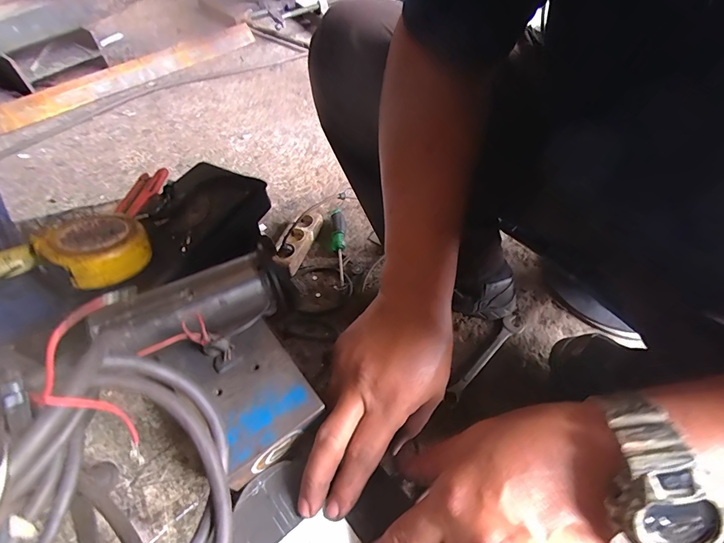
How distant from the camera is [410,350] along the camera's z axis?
0.28 metres

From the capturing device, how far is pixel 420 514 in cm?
22.5

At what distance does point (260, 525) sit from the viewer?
25.8 centimetres

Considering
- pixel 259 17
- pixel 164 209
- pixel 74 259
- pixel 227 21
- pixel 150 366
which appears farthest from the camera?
pixel 227 21

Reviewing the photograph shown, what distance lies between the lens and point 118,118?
107.8 centimetres

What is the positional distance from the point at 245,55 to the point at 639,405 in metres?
1.49

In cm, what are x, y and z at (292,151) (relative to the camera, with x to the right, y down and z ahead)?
(-18.3, -31.8, 100.9)

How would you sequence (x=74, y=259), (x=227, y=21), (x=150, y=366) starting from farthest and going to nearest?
(x=227, y=21)
(x=74, y=259)
(x=150, y=366)

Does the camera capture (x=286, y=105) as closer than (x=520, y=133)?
No

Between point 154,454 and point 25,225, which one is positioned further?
point 25,225

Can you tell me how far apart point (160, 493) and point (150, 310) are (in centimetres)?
13.8

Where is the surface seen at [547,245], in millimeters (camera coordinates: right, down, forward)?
(283, -39, 584)

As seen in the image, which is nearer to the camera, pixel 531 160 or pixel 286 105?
pixel 531 160

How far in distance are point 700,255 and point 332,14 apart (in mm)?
496

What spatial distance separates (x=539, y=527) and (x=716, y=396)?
4.67 inches

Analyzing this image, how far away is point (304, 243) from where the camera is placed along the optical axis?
0.78 metres

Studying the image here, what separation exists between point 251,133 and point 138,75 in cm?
45.6

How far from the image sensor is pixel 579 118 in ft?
1.76

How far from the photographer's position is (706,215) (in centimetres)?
46.0

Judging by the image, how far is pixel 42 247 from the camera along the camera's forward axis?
305mm

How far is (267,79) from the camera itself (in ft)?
3.98

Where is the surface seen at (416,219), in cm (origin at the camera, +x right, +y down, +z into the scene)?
(4.6, -4.4, 32.3)

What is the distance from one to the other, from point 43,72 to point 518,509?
1552 mm
